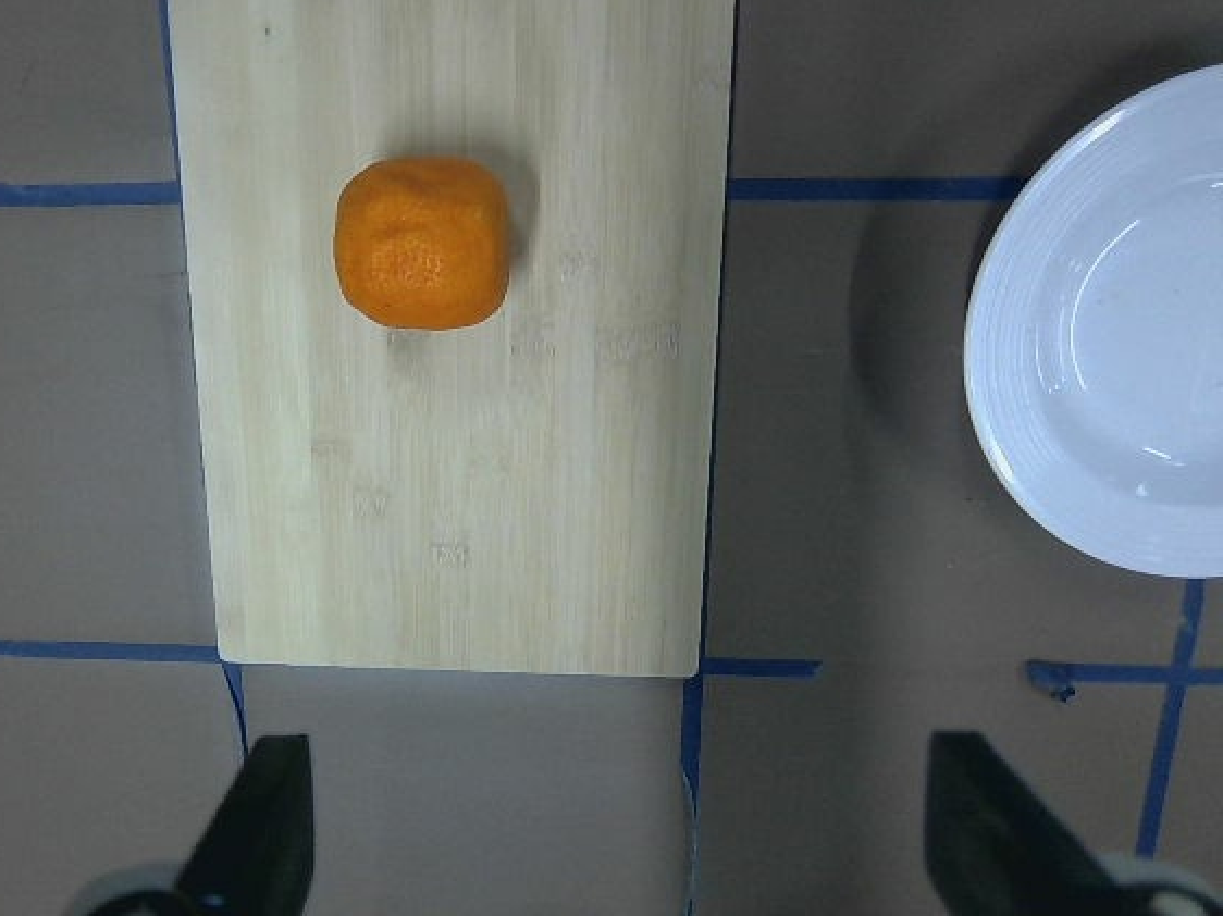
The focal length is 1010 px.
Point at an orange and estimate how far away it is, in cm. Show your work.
Location: (423, 240)
Endpoints: (334, 243), (508, 243)
Size in pixels = 508 - 334 = 174 px
True size ≈ 6.9 cm
Distance from the camera = focal length · true size / size in pixels = 1010 · 6.9 / 174 = 40.1 cm
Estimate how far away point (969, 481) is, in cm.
47.9
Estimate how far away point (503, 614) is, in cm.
49.9
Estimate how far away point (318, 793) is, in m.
0.542
